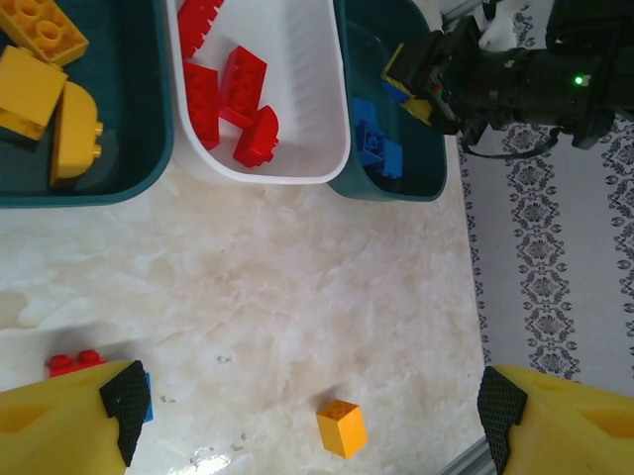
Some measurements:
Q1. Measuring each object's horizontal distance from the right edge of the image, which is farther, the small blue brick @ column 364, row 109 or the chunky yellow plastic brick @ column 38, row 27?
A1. the chunky yellow plastic brick

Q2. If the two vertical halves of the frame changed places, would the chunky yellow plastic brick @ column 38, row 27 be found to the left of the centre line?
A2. no

